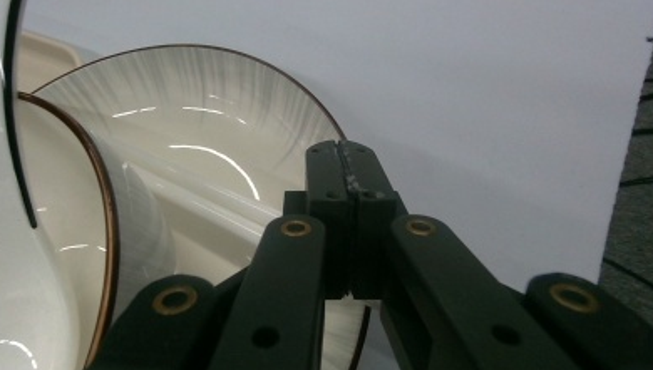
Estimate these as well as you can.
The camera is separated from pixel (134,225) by 81 millimeters.
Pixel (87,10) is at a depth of 221 millimeters.
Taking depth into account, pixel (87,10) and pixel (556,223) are 277 millimeters apart.
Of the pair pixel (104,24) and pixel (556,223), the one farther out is pixel (104,24).
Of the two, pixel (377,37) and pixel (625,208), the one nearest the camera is pixel (377,37).
